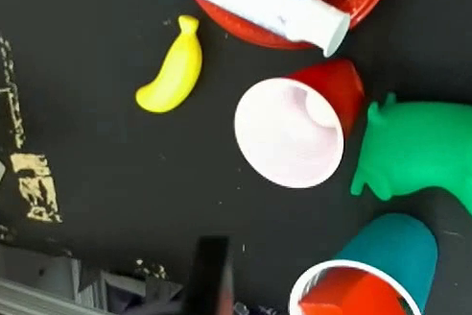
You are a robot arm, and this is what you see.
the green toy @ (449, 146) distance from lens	473 mm
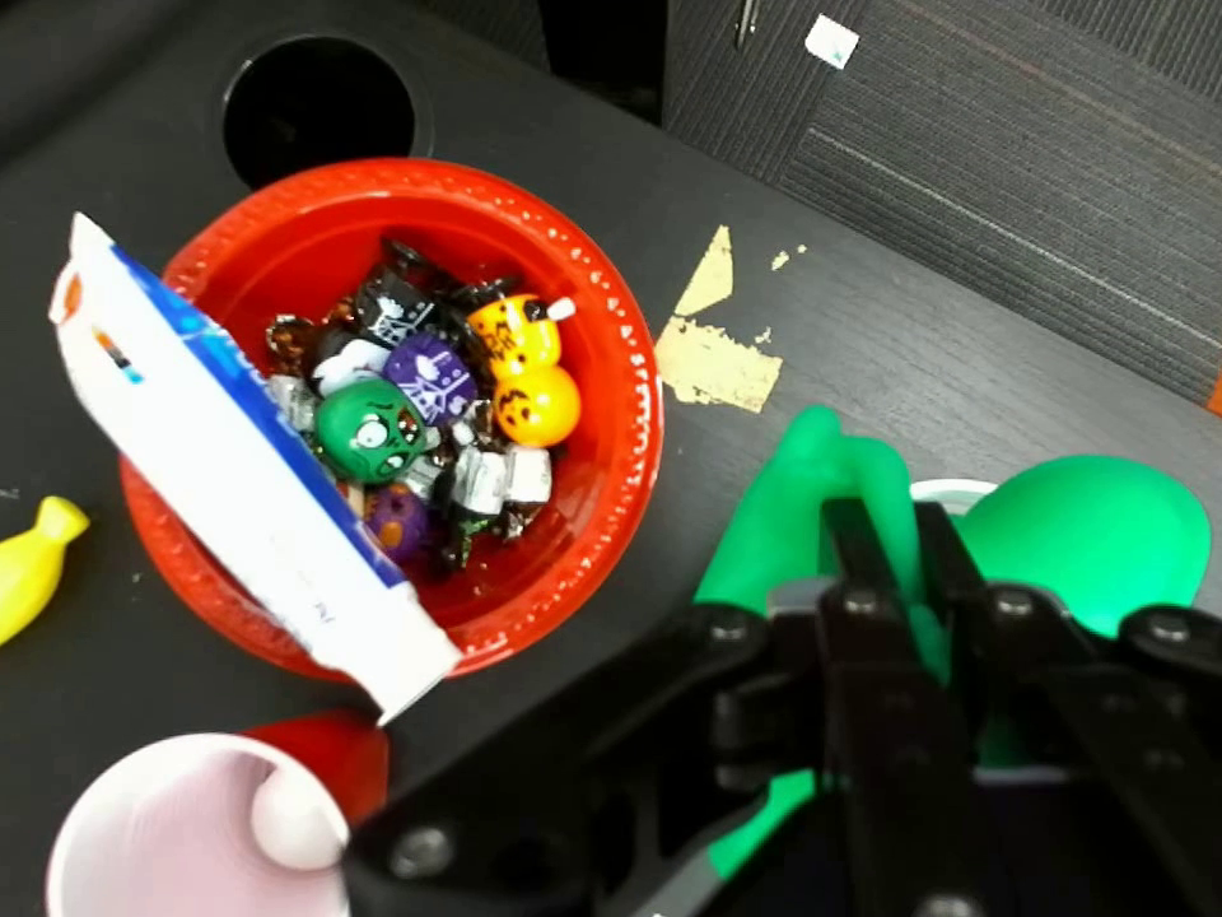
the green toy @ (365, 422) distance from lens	295 mm
